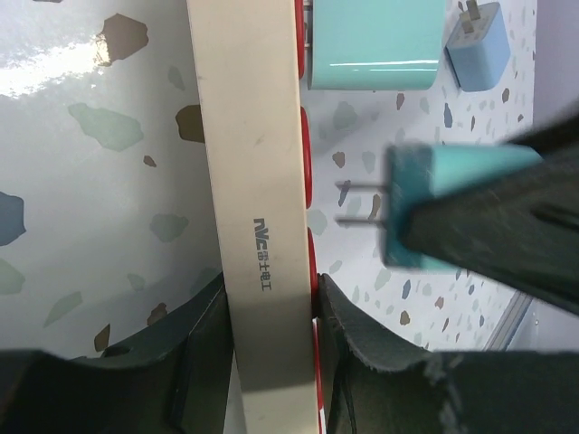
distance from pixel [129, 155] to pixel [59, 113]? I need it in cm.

About 2.3 cm, straight-line.

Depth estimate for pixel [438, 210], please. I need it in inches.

It's roughly 4.0 in from the lens.

